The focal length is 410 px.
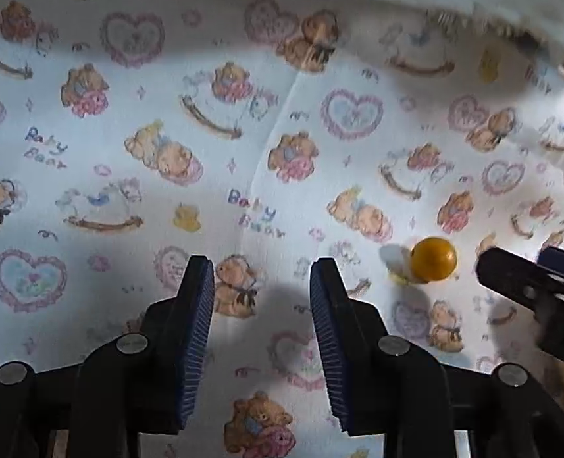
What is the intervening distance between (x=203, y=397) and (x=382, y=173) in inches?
6.95

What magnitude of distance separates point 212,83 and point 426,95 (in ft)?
0.407

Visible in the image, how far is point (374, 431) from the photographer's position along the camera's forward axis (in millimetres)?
75

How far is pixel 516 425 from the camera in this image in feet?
0.194

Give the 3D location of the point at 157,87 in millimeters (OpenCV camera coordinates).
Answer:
(-70, -78, 209)

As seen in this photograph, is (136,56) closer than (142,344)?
No

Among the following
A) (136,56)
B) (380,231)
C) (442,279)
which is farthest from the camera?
(380,231)

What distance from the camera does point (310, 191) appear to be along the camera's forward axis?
256 millimetres

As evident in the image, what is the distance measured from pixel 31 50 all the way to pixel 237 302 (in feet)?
0.590

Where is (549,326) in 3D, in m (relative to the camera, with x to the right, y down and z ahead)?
(0.093, 0.038, 0.117)

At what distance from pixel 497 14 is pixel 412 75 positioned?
86 millimetres

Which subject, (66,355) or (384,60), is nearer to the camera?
(66,355)

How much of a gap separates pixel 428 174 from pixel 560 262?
0.109 meters

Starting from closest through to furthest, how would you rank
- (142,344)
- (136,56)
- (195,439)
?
(142,344)
(195,439)
(136,56)

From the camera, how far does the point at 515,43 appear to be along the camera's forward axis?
0.665 feet

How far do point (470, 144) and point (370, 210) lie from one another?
8.1 centimetres

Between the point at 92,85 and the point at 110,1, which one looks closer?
the point at 110,1

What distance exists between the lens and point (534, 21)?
11.3 cm

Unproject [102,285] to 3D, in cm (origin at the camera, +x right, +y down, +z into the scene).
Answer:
(-8.0, 2.8, 17.0)

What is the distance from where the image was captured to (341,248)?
24.5cm

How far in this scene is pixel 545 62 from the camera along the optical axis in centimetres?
21.1

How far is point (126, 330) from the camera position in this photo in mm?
162

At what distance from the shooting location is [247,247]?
21.9 cm
